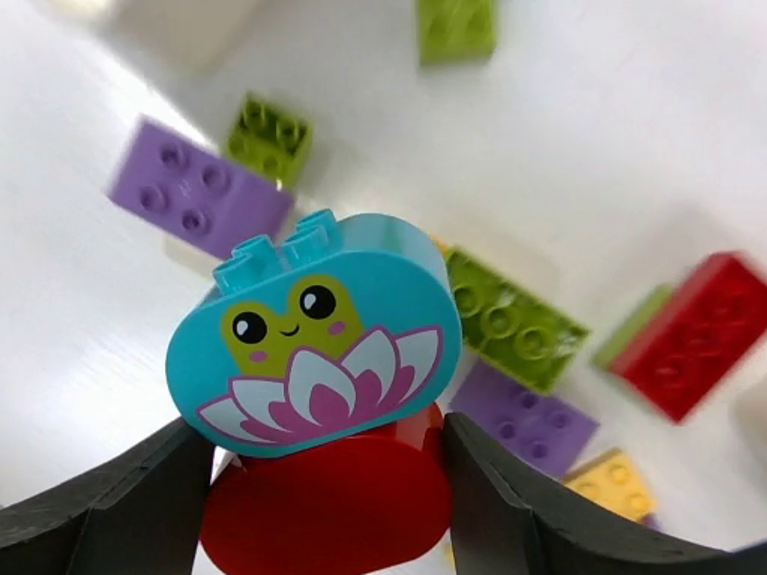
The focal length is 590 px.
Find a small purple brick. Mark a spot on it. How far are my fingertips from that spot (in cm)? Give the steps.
Where the fingertips would meet: pixel (326, 426), depth ≈ 14.9 cm
Small purple brick: pixel (207, 200), depth ≈ 19.9 cm
Ahead = object depth − fingertip depth = 19.9 − 14.9 = 5.0 cm
Right of the fingertips ≈ -4.2 cm
Down from the fingertips ≈ -7.0 cm
Total distance = √(ahead² + right² + down²) = √(5.0² + (-4.2)² + (-7.0)²) = 9.6 cm
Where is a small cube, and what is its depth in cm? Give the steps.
Position in the image: (611, 481)
Edges: (587, 465), (655, 503)
Apparent size = √((655 − 587)² + (503 − 465)²) = 78 px
Actual size ≈ 3.5 cm
Depth = focal length × actual size ÷ apparent size = 590 × 3.5 ÷ 78 = 26.5 cm
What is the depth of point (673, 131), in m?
0.256
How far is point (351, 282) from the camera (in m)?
0.113
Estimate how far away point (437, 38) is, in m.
0.239
